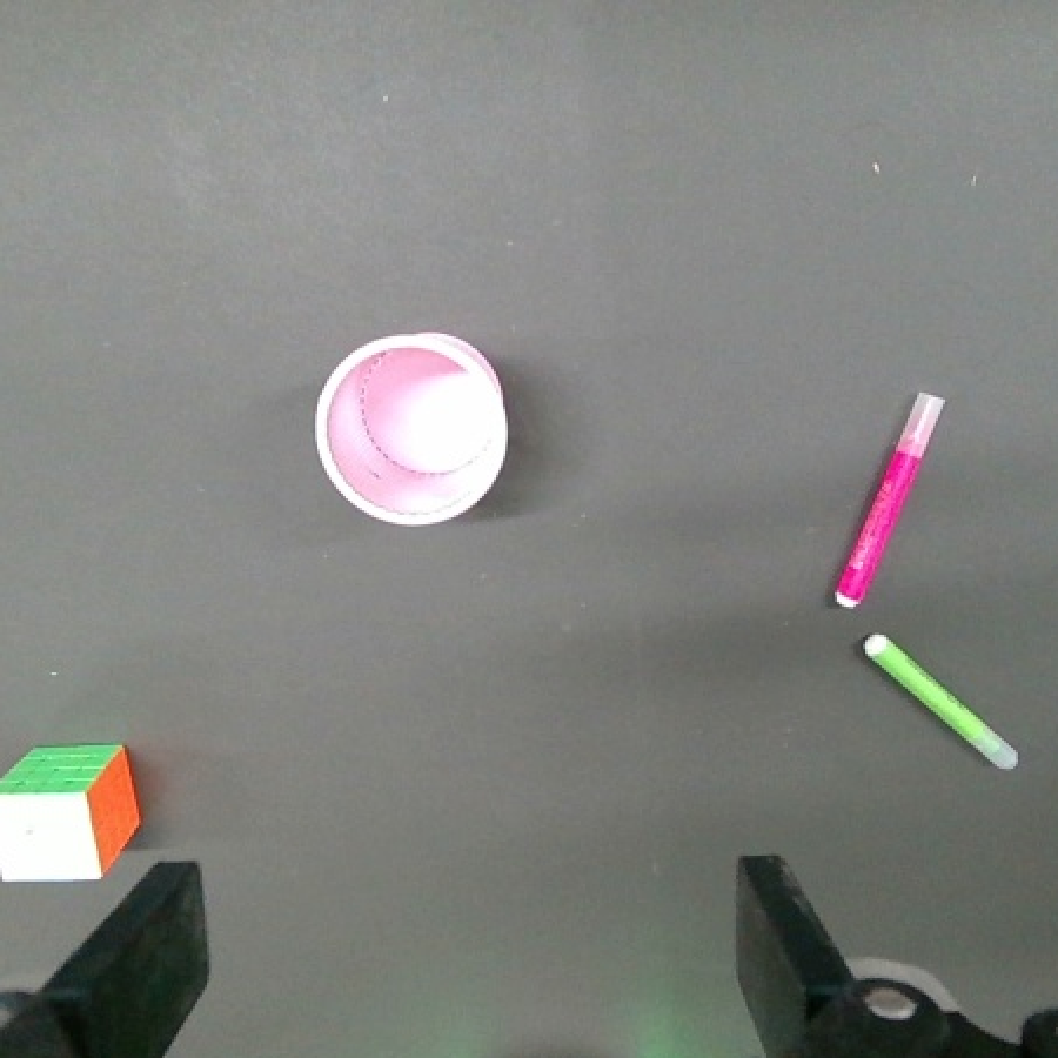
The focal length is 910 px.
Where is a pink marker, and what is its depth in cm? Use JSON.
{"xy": [904, 469], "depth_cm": 52.9}
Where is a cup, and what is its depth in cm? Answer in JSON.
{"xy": [412, 424], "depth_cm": 51.9}
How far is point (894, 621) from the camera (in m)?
0.565
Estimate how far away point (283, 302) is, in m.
0.503
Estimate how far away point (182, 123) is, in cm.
47.5
